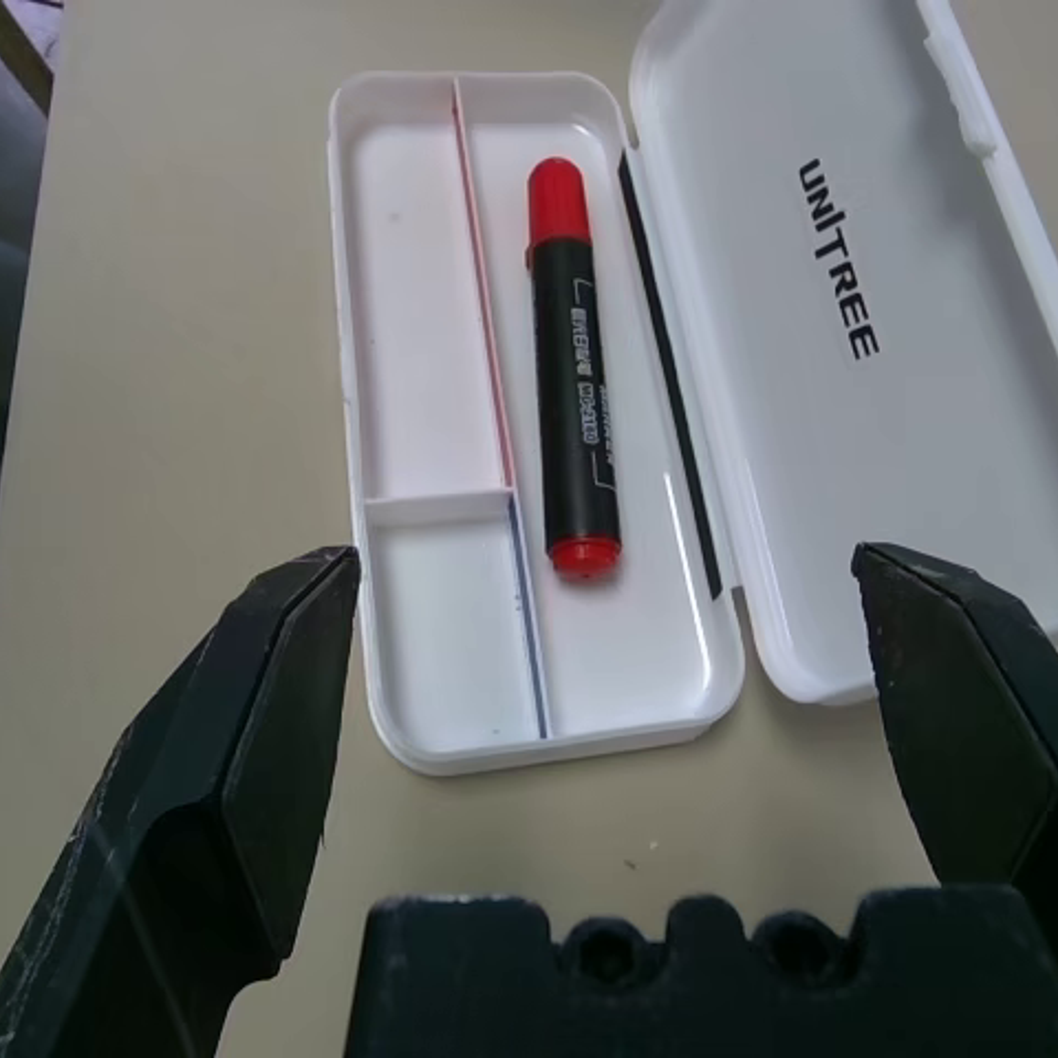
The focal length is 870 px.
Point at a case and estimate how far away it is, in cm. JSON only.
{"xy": [845, 340], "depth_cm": 19.3}
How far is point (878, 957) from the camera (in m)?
0.06
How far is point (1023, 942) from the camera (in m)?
0.06
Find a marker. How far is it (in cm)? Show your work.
Location: (580, 519)
Edges: (539, 372), (603, 366)
Span in pixels = sqrt((603 - 539)**2 + (372 - 366)**2) = 64 px
Physical span ~ 1.6 cm
Distance = focal length * physical span / span in pixels = 870 * 1.6 / 64 = 21.8 cm
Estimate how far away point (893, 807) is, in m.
0.21
